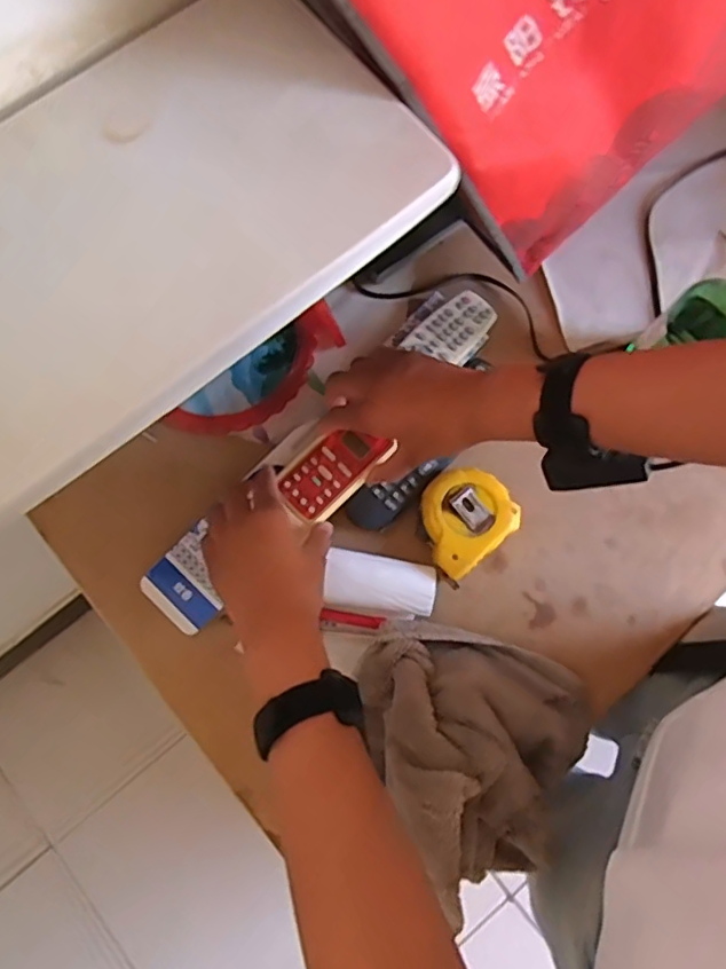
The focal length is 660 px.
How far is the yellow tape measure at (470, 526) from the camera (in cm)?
56.4
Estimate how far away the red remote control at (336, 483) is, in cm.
55.2
